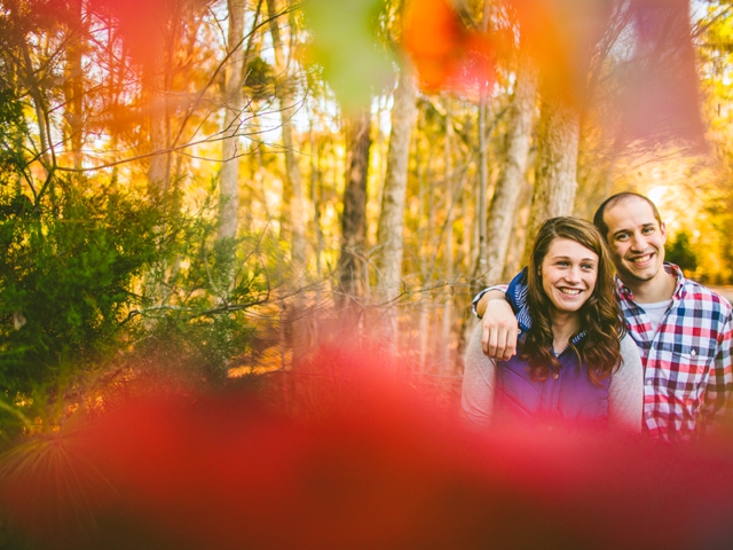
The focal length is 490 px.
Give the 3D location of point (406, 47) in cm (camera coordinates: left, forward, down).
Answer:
(-33, 414, -191)

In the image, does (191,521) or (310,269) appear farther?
(310,269)

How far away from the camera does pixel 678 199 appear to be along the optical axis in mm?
3051

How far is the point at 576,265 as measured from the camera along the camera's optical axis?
160 cm

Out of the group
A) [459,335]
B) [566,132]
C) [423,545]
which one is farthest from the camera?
[459,335]

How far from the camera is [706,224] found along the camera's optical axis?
9.06ft

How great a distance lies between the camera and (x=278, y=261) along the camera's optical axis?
3.38 meters

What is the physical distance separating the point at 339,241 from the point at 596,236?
138 inches

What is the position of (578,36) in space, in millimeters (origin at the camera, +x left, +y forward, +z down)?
(-1047, 2454, -1178)

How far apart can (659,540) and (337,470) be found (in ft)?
3.47

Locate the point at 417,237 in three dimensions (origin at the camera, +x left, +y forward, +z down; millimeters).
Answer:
(-667, 6492, -489)

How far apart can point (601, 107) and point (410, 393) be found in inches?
71.5

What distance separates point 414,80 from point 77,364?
4.25 meters

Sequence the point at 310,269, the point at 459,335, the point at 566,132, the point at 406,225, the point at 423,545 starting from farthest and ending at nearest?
1. the point at 406,225
2. the point at 459,335
3. the point at 310,269
4. the point at 566,132
5. the point at 423,545

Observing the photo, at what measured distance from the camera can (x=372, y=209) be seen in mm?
10476

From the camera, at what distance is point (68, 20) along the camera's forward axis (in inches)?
76.6

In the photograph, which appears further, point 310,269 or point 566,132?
point 310,269

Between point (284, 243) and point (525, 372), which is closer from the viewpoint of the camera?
point (525, 372)

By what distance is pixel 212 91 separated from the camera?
2728 millimetres

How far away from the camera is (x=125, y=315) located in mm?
2012

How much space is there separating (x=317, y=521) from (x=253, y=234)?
2213mm

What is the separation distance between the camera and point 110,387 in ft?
6.48

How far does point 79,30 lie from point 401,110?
358 cm
